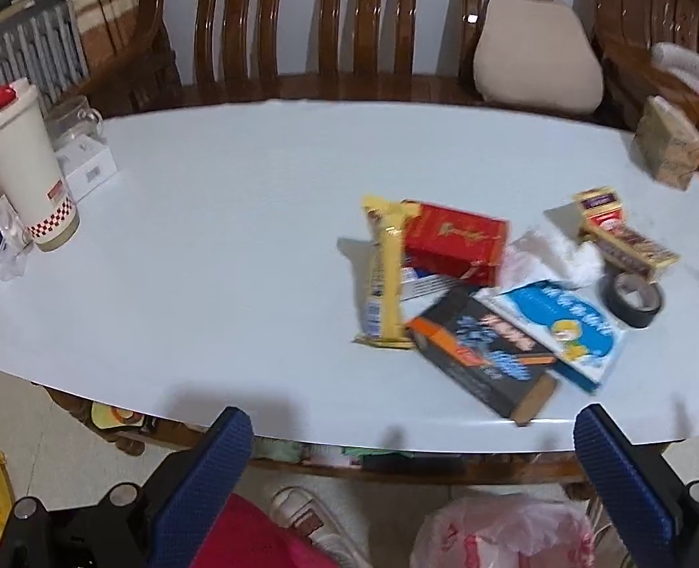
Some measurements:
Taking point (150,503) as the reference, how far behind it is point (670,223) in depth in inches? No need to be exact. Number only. 11
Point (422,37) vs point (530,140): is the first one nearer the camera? No.
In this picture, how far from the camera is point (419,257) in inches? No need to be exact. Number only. 11
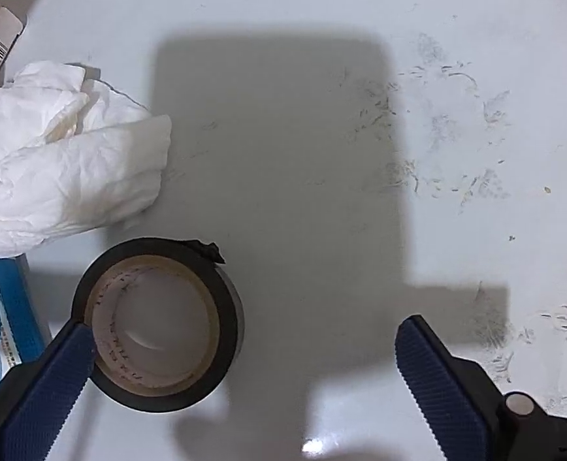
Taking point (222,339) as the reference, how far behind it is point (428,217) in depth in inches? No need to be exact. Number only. 1
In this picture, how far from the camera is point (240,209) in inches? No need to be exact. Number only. 5
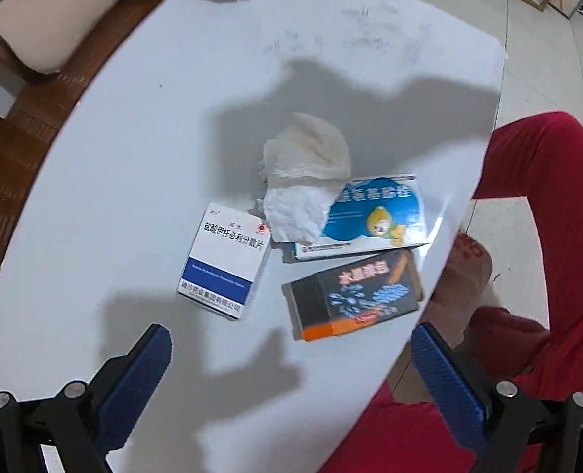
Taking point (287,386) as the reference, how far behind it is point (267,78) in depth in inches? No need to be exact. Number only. 2
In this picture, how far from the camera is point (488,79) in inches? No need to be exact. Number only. 11
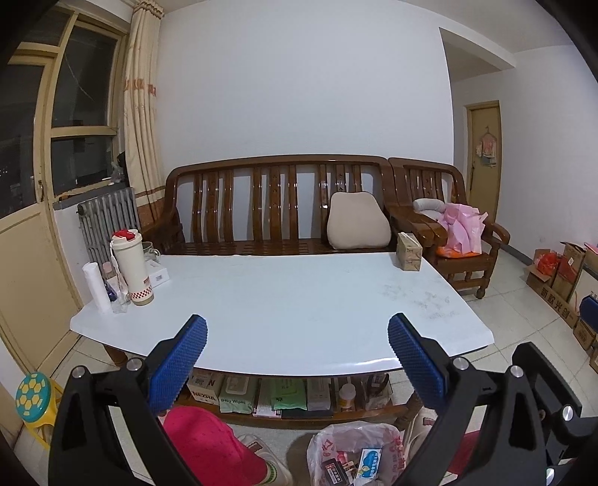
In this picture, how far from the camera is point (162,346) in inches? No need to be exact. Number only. 3
